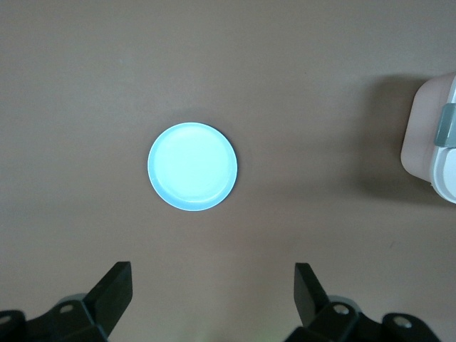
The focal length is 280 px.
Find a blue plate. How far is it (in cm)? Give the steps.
Pixel: (193, 166)
Endpoints: (147, 167), (237, 167)
Apparent size = 237 − 147 = 90 px
True size ≈ 19.0 cm
Depth = focal length × true size ÷ apparent size = 280 × 19.0 ÷ 90 = 59.1 cm
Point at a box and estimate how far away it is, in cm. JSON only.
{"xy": [427, 142], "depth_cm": 46.6}
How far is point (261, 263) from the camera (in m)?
0.632
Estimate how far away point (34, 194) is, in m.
0.616
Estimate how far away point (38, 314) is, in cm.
67.7
